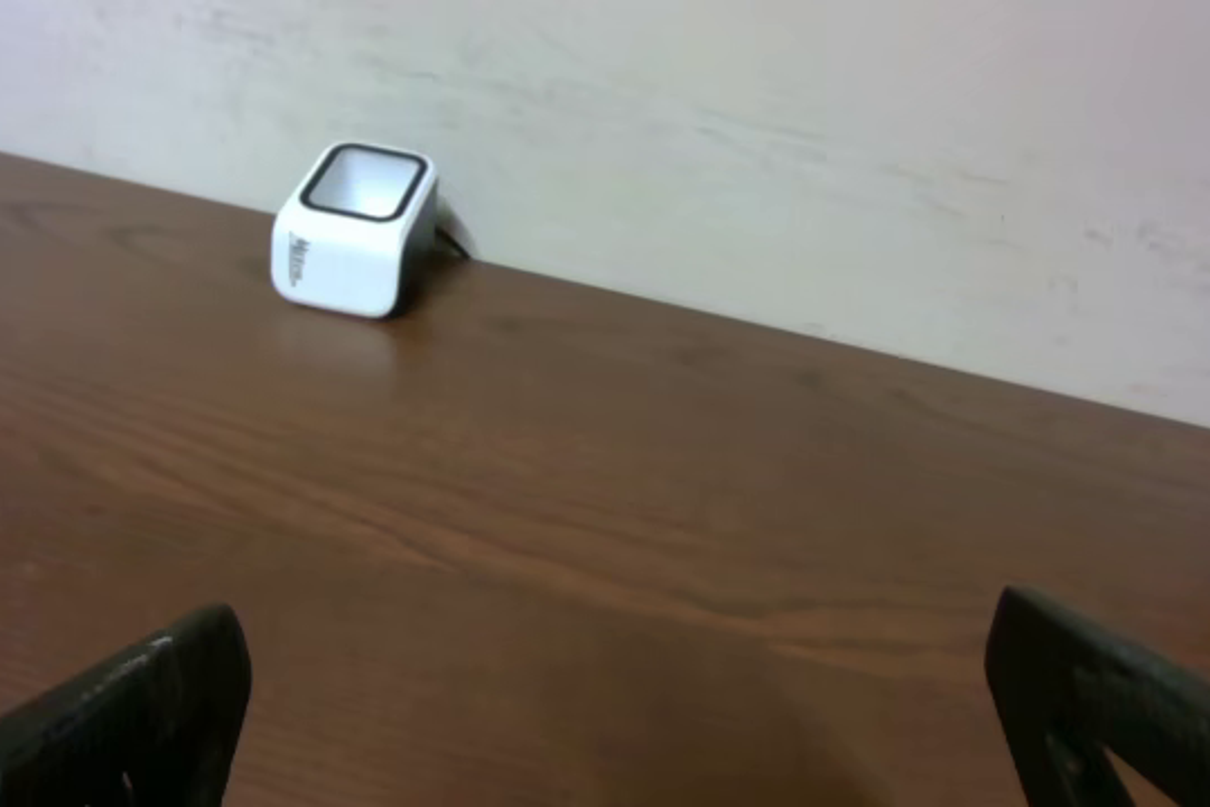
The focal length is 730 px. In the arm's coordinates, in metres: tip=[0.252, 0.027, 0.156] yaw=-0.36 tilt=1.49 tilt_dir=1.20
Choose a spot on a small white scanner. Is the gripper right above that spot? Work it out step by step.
Small white scanner: at (355, 225)
Going straight down, the gripper lands: below the picture
Gap right in the picture ≈ -0.158 m
Gap up in the picture ≈ 0.409 m
Picture right, in the arm's axes = (cos(yaw), sin(yaw)) = (cos(-0.36), sin(-0.36)) = (0.936, -0.352)
Picture up, in the arm's axes = (-sin(yaw), cos(yaw)) = (0.352, 0.936)
Move = gap right · picture right + gap up · picture up = -0.158 · (0.936, -0.352) + 0.409 · (0.352, 0.936) = (-0.004, 0.438) m
New position = tip + move = (0.252, 0.027) + (-0.004, 0.438) = (0.248, 0.465) m
Distance to move = √((-0.004)² + 0.438²) = 0.438 m
Lined up (within 0.02 m)? 0.438 ≥ 0.02, so no
